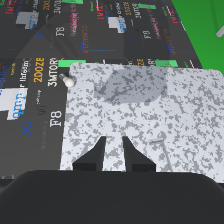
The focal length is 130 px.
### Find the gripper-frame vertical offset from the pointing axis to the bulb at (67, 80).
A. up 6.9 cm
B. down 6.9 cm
A. up 6.9 cm

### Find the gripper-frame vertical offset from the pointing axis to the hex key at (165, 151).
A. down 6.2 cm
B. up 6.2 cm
A. down 6.2 cm

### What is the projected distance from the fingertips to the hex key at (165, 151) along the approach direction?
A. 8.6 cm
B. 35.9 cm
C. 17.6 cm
A. 8.6 cm

